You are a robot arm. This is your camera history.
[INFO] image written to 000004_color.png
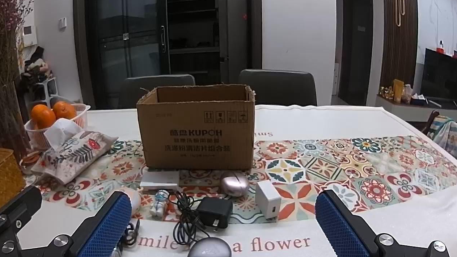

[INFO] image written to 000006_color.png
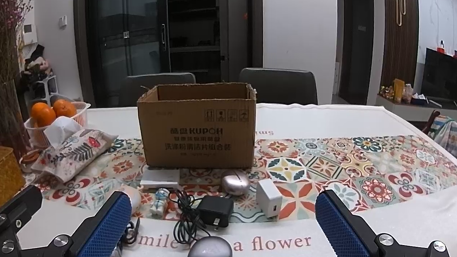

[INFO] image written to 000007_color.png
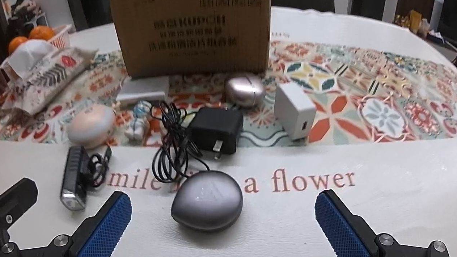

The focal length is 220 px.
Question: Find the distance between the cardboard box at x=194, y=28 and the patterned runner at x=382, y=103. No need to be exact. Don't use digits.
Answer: Thirty centimetres

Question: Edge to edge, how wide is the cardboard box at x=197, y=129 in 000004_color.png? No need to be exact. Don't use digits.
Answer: Twenty-three centimetres

